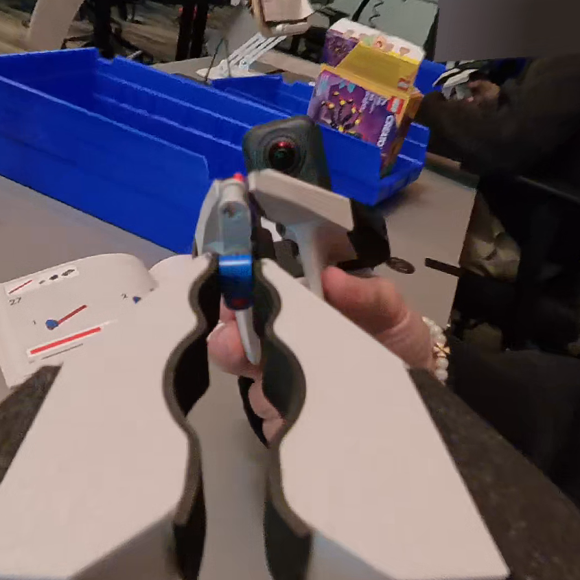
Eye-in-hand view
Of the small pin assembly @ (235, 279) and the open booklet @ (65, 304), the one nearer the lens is the small pin assembly.
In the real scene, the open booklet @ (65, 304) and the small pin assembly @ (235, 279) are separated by 28.6 centimeters, point to point.
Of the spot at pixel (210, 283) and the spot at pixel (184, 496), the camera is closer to the spot at pixel (184, 496).
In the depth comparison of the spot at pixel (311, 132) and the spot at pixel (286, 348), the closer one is the spot at pixel (286, 348).
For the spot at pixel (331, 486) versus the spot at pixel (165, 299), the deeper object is the spot at pixel (165, 299).
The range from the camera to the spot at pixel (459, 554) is 6.7 centimeters.
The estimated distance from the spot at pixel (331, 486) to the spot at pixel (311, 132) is 26.4 centimeters.
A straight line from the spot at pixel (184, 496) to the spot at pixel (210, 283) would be 6.0 centimeters long.
